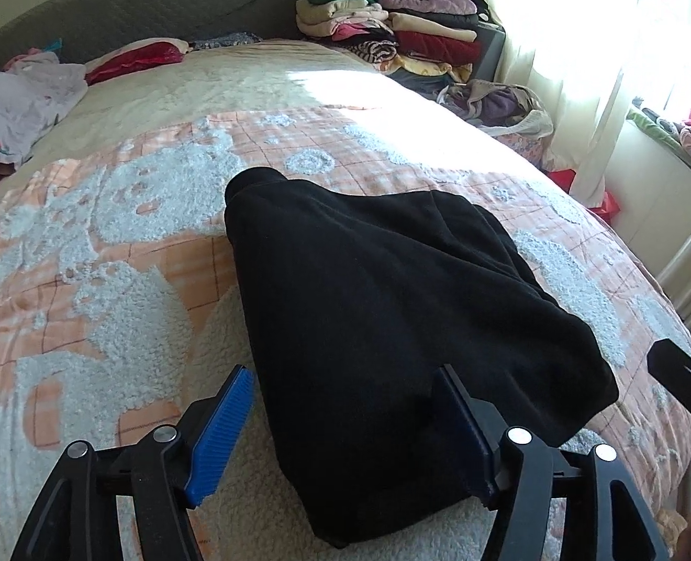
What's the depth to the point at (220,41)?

In this image, the depth of the point at (220,41) is roughly 1201 mm.

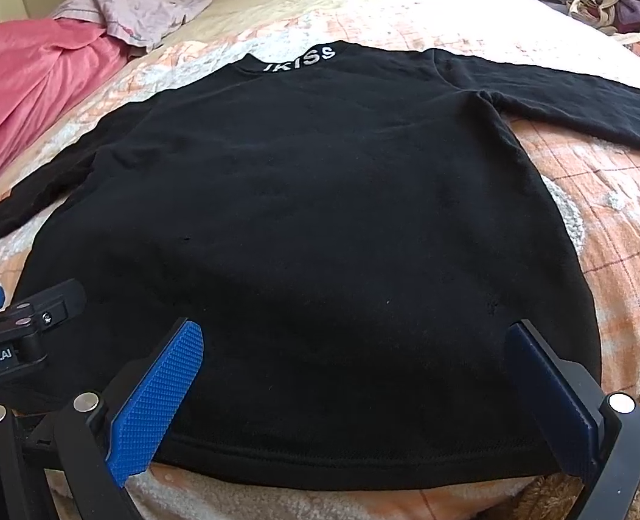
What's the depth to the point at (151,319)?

In this image, the depth of the point at (151,319) is roughly 213 mm.

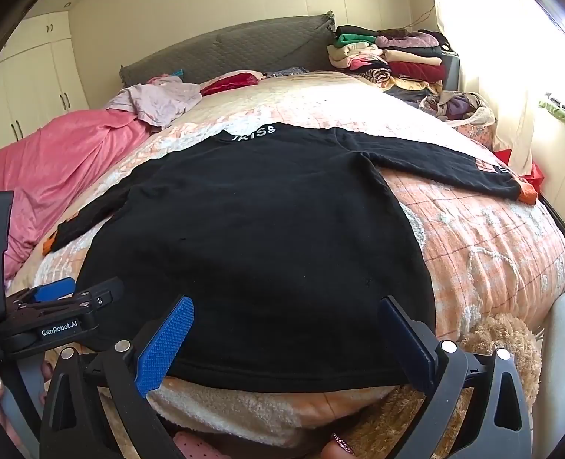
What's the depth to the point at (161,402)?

In this image, the depth of the point at (161,402) is roughly 146 mm.

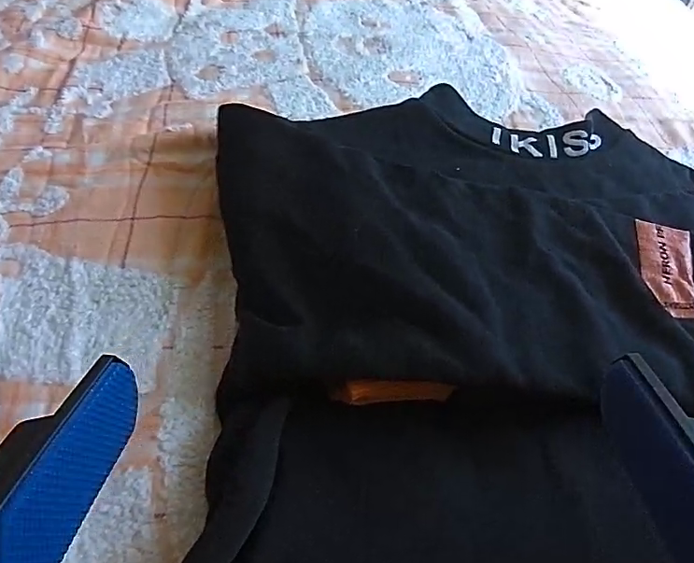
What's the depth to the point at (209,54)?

In this image, the depth of the point at (209,54) is roughly 395 mm.

